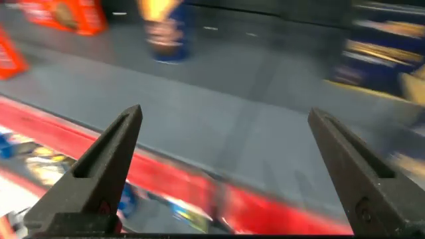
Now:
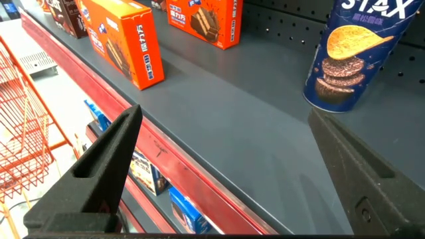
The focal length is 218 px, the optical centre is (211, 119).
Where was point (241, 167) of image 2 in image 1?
[97, 122]
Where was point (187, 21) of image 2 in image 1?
[50, 14]
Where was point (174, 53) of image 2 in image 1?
[39, 46]
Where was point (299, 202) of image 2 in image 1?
[144, 133]
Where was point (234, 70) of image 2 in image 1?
[100, 50]
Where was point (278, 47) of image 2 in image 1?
[143, 26]
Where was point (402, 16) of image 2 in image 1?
out of view
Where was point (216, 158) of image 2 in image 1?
[74, 121]
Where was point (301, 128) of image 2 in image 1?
[154, 83]
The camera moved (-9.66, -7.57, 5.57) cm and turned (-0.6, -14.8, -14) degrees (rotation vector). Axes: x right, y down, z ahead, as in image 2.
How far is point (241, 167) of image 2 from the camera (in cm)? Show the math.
In image 1: (97, 122)
Lens distortion: small
Without the rotation = (97, 122) rotated by (0.6, 14.8, 14) degrees = (164, 101)
Disparity in x = 164 − 241 = -77 px
Pixels from centre = 164 − 211 = -47 px
Depth = (focal length × move right − pixels from centre × move ahead) / disparity = (218 × (-9.66) − (-47) × 5.57) / (-77) = (-2105.88 − (-261.79)) / (-77) = -1844.09 / (-77) = 23.9 cm
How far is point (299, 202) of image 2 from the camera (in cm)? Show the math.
In image 1: (144, 133)
Lens distortion: small
Without the rotation = (144, 133) rotated by (0.6, 14.8, 14) degrees = (201, 121)
Disparity in x = 201 − 299 = -98 px
Pixels from centre = 201 − 211 = -10 px
Depth = (focal length × move right − pixels from centre × move ahead) / disparity = (218 × (-9.66) − (-10) × 5.57) / (-98) = (-2105.88 − (-55.7)) / (-98) = -2050.18 / (-98) = 20.9 cm
